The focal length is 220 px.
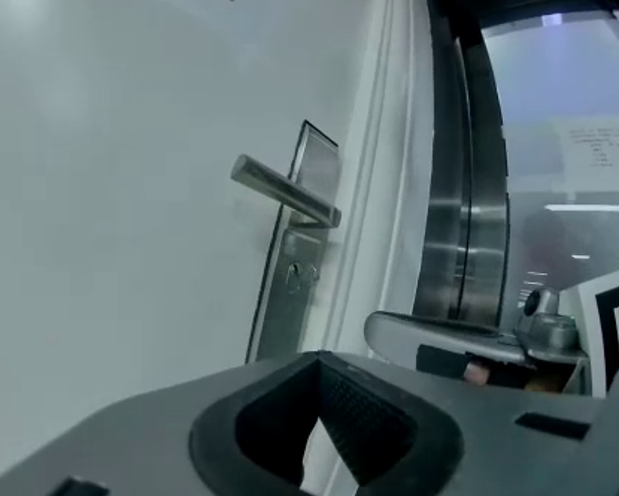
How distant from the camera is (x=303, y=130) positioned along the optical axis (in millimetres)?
280

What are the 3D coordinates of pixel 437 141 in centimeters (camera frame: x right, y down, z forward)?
(36.1, -30.1, 54.9)

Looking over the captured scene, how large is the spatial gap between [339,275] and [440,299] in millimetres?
330

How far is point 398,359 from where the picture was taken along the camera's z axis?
0.410 ft

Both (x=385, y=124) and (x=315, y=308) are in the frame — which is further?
(x=385, y=124)

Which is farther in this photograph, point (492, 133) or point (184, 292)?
point (492, 133)

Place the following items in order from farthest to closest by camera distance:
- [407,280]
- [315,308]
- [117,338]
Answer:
1. [407,280]
2. [315,308]
3. [117,338]

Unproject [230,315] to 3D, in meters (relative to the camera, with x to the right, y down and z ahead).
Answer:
(-0.086, 0.074, 0.231)

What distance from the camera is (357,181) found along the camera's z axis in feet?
1.033

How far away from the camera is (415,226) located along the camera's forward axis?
1.521 ft

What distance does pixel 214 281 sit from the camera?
0.720 feet

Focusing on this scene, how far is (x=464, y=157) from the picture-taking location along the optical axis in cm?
54.5

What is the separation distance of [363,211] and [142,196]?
271mm

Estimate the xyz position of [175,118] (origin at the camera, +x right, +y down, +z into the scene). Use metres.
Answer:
(-0.129, -0.124, 0.180)

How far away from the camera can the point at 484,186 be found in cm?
52.6

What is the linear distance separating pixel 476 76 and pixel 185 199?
99.0cm

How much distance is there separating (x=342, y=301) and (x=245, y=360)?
0.146 m

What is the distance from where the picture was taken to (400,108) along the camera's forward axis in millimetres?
372

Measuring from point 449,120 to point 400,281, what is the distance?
526 millimetres

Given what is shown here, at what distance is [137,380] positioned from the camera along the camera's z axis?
0.548 feet

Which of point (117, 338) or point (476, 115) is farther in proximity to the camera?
point (476, 115)

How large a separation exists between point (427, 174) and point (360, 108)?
27.6 cm

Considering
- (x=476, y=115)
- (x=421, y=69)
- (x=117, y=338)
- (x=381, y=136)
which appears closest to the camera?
(x=117, y=338)
